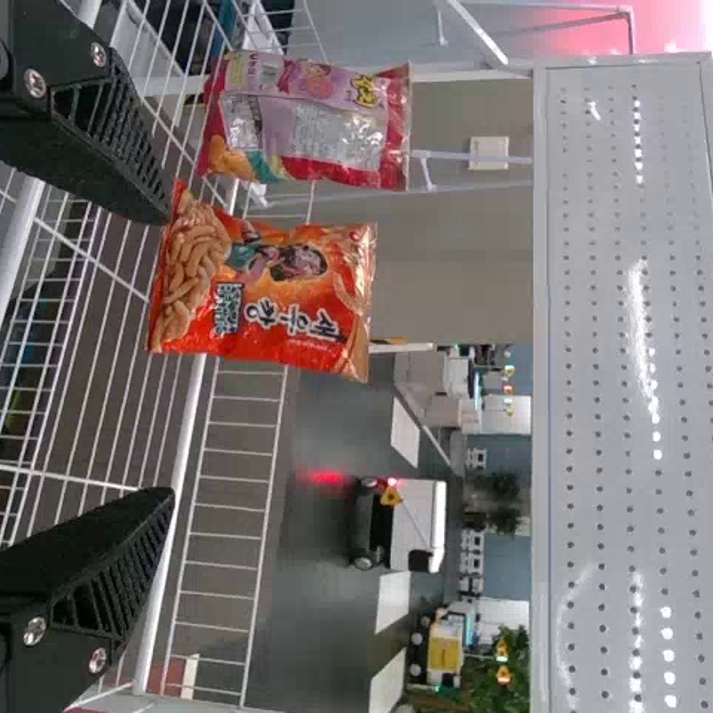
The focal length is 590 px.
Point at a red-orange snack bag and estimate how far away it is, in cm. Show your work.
Position in the image: (247, 290)
Edge pixels: (157, 266), (371, 296)
Apparent size = sqrt((371 - 157)^2 + (296 - 266)^2) = 216 px
Physical size ≈ 20.1 cm
Depth = focal length * physical size / apparent size = 590 * 20.1 / 216 = 54.9 cm
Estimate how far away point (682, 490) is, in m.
0.496
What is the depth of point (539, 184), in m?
0.609
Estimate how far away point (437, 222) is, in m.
1.746
